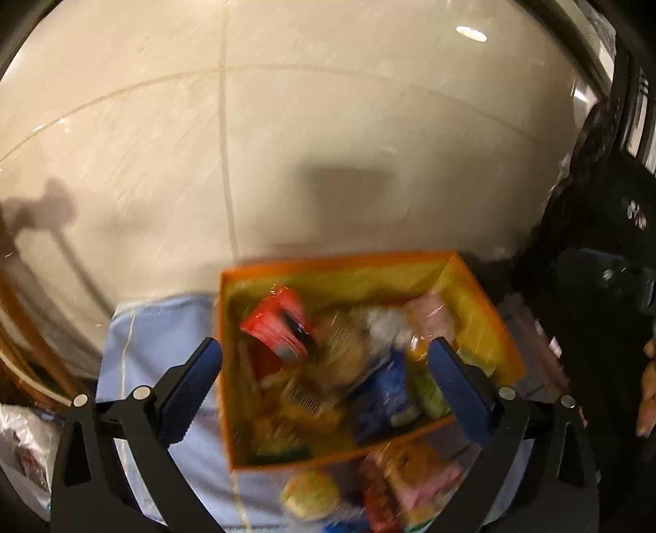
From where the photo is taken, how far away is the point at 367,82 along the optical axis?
7.72 inches

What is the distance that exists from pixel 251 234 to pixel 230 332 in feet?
0.41

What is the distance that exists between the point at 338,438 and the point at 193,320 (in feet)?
0.88

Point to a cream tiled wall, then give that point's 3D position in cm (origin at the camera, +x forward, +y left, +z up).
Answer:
[328,123], at (22.5, -0.5, 15.0)

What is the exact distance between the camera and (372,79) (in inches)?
7.64

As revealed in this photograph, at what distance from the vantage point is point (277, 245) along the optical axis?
333 millimetres

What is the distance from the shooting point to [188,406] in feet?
0.24

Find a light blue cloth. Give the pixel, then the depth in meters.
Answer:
(156, 340), 0.315 meters

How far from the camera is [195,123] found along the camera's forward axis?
0.19 m

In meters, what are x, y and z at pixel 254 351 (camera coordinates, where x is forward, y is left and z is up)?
(0.297, 0.086, -0.102)

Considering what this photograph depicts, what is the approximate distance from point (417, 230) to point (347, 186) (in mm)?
138

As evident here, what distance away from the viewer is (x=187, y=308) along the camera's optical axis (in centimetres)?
35.5

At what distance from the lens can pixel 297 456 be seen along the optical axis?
0.752 feet

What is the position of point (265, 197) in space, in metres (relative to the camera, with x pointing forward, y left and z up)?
(0.277, 0.067, 0.084)

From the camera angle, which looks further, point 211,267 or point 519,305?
point 519,305

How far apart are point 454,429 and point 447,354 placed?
0.30 m

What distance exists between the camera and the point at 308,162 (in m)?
0.26

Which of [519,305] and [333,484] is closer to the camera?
[333,484]

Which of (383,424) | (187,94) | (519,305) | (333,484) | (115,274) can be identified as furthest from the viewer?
(519,305)

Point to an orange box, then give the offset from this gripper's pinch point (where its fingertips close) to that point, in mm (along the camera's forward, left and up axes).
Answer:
(328, 262), offset (190, -6, 45)
